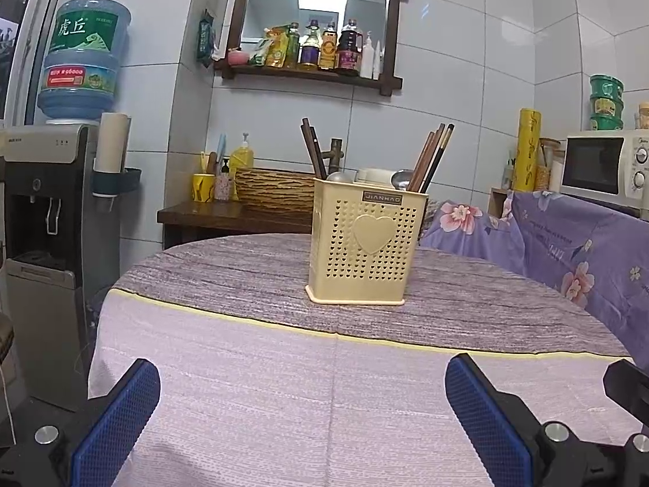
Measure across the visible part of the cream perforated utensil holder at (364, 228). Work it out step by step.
Physical span: about 13.8 cm
Edges: (311, 240), (414, 249)
Span in the image = sqrt((414 - 311)^2 + (249 - 240)^2) = 103 px
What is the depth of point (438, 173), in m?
1.44
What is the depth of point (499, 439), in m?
0.07
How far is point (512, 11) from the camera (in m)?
1.21
